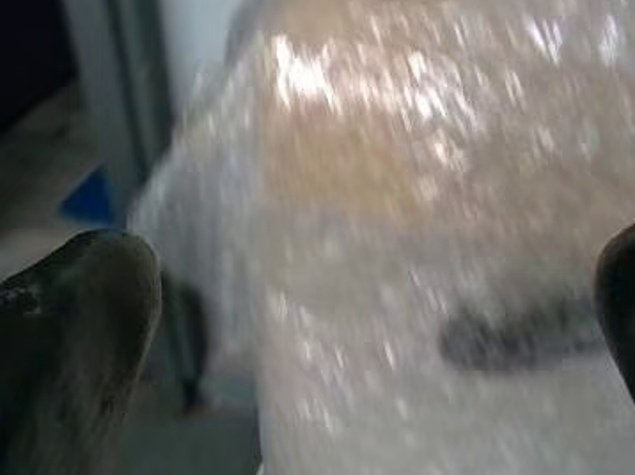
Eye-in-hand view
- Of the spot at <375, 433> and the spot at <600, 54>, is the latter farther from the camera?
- No
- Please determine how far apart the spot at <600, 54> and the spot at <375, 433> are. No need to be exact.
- ~109mm
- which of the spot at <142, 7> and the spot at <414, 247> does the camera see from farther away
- The spot at <142, 7>
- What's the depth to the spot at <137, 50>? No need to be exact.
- ~725mm
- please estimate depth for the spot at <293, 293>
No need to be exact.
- ~185mm
